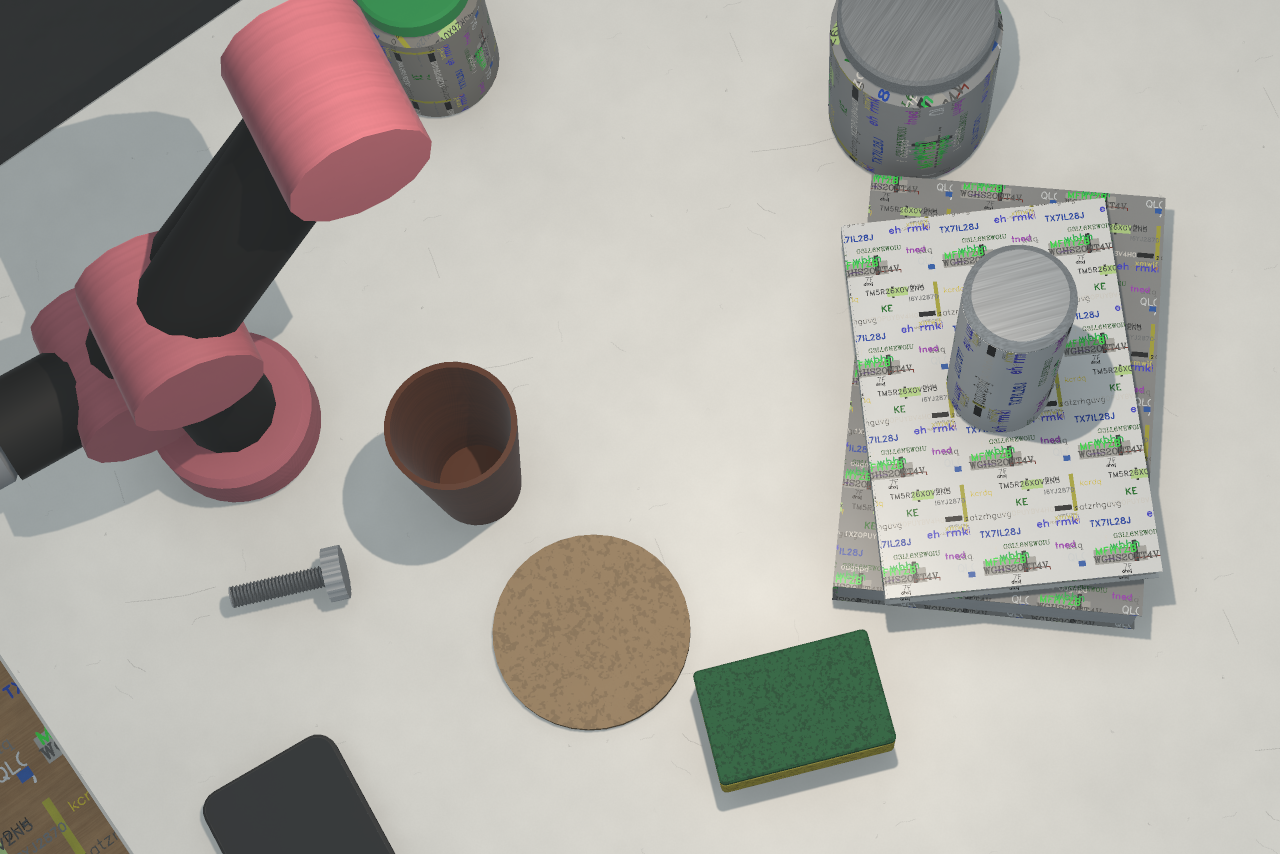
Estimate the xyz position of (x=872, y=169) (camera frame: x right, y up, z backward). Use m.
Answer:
(0.127, 0.140, -1.300)

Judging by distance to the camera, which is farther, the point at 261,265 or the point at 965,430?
the point at 965,430

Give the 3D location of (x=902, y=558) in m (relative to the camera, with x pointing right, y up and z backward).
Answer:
(0.132, -0.066, -1.200)

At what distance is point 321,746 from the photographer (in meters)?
1.23

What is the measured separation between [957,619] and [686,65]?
34.8 cm

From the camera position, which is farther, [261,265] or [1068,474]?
[1068,474]

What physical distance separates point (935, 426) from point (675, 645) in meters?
0.17

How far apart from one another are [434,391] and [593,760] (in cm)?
20.7

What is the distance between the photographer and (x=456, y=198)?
1.32 metres

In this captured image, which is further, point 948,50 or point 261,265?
point 948,50

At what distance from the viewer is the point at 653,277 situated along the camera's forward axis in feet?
4.27

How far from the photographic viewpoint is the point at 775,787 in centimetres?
121.6

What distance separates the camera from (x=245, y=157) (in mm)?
1030

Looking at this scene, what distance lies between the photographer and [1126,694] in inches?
47.96

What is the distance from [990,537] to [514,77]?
381mm

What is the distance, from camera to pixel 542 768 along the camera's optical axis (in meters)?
1.23

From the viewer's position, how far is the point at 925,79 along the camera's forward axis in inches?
47.00
